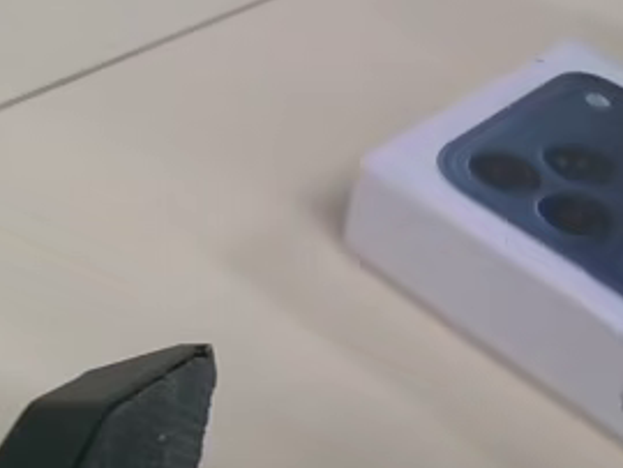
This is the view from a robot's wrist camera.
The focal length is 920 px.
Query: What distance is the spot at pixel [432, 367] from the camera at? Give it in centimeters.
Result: Depth: 20.2 centimeters.
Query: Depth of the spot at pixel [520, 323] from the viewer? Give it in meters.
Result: The depth is 0.195 meters.
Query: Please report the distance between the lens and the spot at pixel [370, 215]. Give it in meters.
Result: 0.217 meters or so.
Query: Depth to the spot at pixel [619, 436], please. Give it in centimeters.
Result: Around 18.8 centimeters.
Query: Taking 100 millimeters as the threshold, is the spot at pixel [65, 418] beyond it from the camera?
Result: No
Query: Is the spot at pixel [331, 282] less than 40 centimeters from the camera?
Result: Yes
